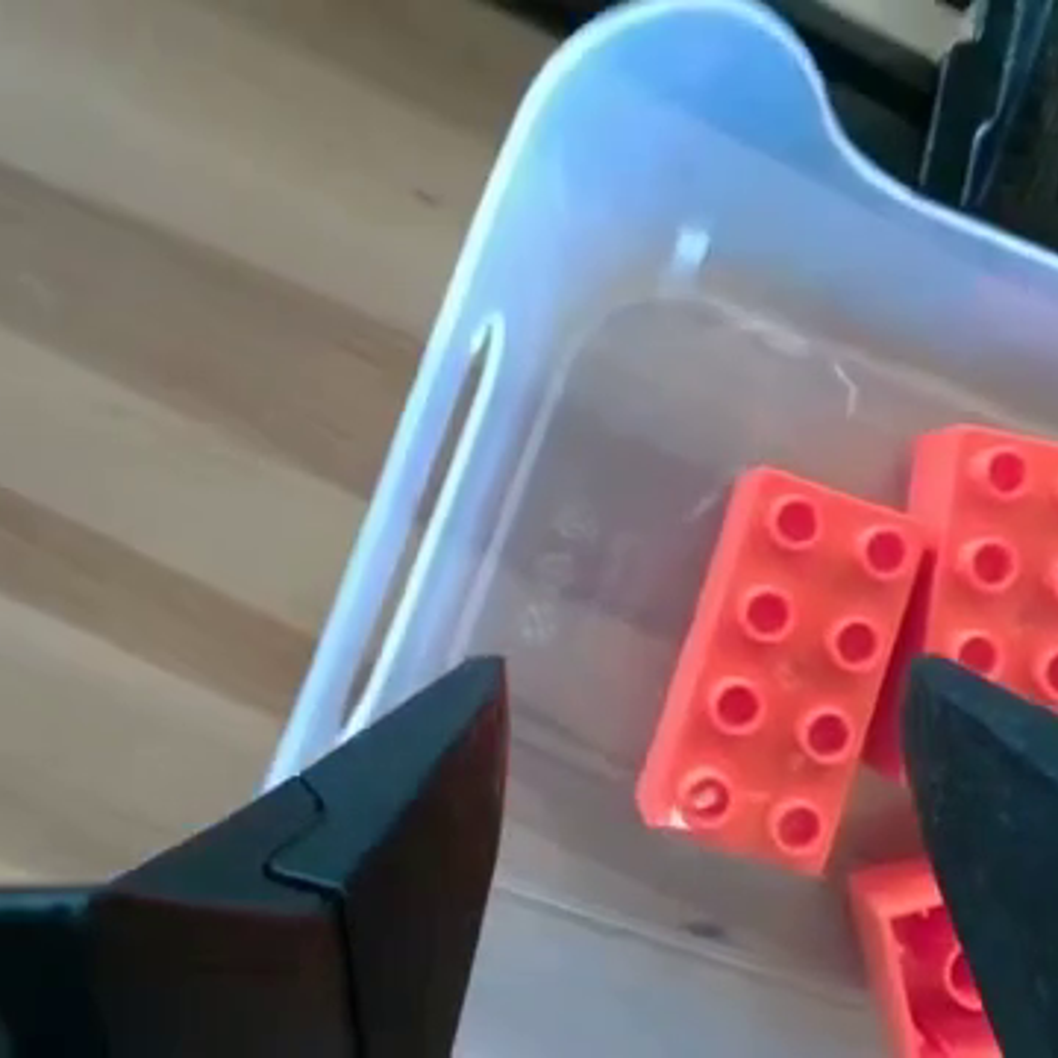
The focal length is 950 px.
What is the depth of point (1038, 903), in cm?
7.6
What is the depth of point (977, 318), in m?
0.183
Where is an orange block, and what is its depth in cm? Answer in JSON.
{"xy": [1012, 498], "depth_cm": 16.6}
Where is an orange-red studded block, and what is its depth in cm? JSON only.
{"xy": [777, 677], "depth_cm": 16.3}
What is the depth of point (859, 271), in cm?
17.3
